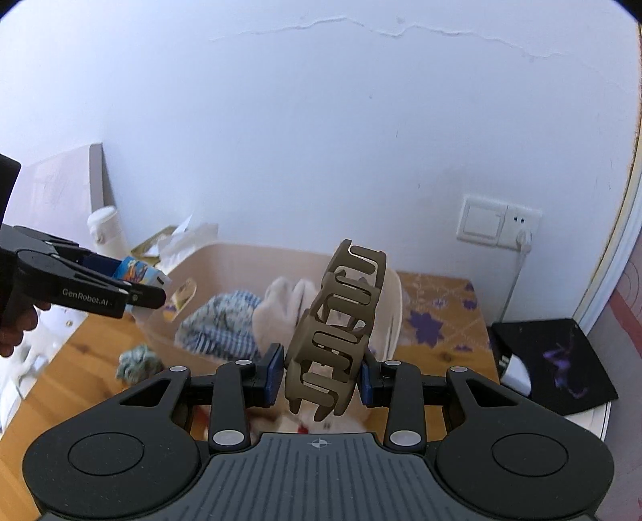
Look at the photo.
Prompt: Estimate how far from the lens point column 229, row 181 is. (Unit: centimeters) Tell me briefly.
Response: Somewhere near 52.1 centimeters.

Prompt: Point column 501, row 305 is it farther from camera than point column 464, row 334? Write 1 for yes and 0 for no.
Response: 1

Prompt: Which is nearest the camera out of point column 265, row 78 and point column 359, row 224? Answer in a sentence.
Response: That would be point column 265, row 78.

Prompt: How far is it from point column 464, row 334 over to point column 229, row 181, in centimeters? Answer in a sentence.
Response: My estimate is 49.2 centimeters.

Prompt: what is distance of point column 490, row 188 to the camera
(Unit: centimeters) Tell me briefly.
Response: About 44.5 centimeters from the camera.

